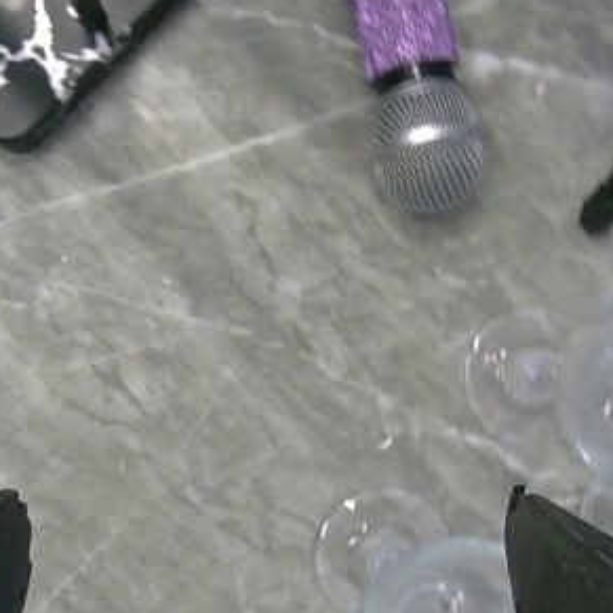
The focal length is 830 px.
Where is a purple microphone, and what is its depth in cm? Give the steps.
Location: (428, 131)
Edges: (365, 65), (455, 52)
Span in pixels = √((455 - 365)² + (65 - 52)²) = 91 px
True span ≈ 3.9 cm
Distance from the camera = focal length · true span / span in pixels = 830 · 3.9 / 91 = 35.6 cm
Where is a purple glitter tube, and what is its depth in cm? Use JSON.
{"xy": [403, 24], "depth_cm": 35.4}
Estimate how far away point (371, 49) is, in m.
0.361
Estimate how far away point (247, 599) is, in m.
0.402
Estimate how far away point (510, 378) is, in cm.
40.7
